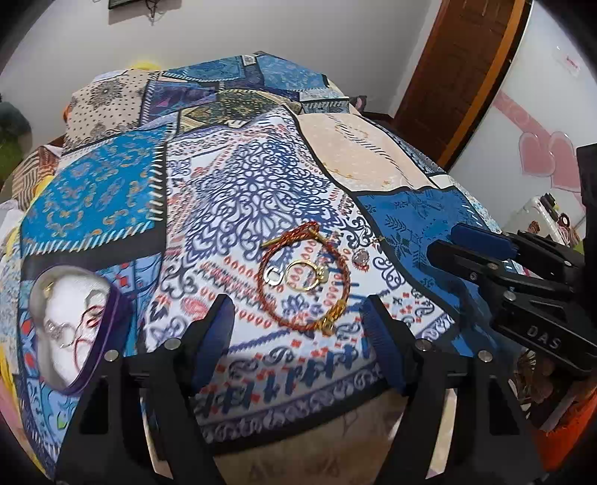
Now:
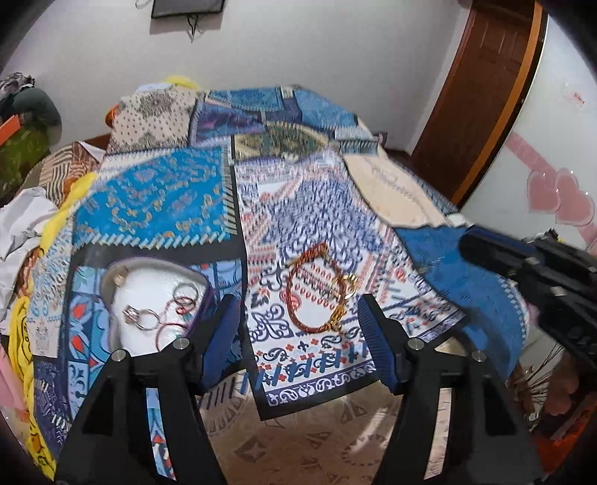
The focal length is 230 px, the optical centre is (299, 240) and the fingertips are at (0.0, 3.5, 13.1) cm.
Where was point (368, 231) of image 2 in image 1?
[314, 203]
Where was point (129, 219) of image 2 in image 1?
[62, 222]
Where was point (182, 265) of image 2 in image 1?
[89, 270]
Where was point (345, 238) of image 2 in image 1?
[277, 215]
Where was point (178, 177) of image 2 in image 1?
[112, 165]
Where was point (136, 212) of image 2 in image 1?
[69, 213]
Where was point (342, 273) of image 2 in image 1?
[269, 266]
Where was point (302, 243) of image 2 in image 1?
[215, 229]
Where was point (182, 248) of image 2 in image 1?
[106, 246]
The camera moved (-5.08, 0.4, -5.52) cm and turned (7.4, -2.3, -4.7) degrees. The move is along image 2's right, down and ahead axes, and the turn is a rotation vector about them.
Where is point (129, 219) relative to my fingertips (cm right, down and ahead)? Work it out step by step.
Match in image 1: (62, 222)
Lens distortion: too large to triangulate
Depth by eye: about 21.3 cm
Right of the camera: about -19.7 cm
Down from the camera: about -2.5 cm
Offset = (right, down, depth) - fingertips = (-19.7, -2.5, 21.3) - (0.0, 3.5, 13.1) = (-19.7, -6.0, 8.2) cm
Is that point where the fingertips would close? no
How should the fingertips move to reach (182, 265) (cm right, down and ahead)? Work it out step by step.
Match in image 1: (89, 270)
Lens distortion: too large to triangulate
Depth by eye: about 16.9 cm
Right of the camera: about -9.5 cm
Down from the camera: about 2.0 cm
Offset = (right, down, depth) - fingertips = (-9.5, 2.0, 16.9) - (0.0, 3.5, 13.1) = (-9.5, -1.5, 3.8) cm
Is that point where the fingertips would close? no
